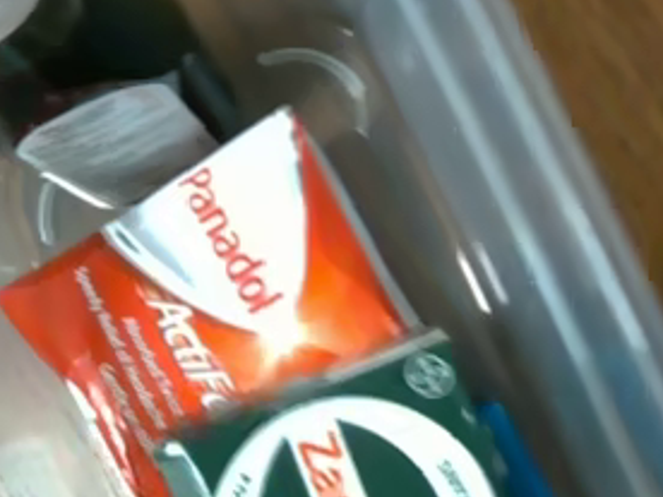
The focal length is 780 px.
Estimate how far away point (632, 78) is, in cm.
21.1
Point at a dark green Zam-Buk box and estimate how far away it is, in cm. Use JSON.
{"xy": [349, 464], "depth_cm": 15.0}
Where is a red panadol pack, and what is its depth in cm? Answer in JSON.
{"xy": [227, 294], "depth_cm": 17.5}
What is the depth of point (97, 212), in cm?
22.5
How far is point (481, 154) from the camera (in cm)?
21.4
